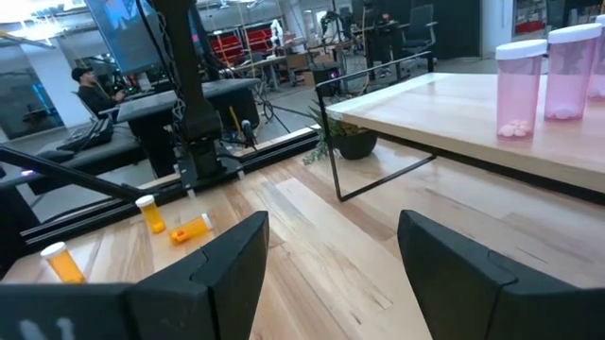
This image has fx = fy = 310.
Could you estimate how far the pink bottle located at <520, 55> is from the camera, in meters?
0.189 meters

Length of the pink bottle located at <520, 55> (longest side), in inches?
2.5 inches

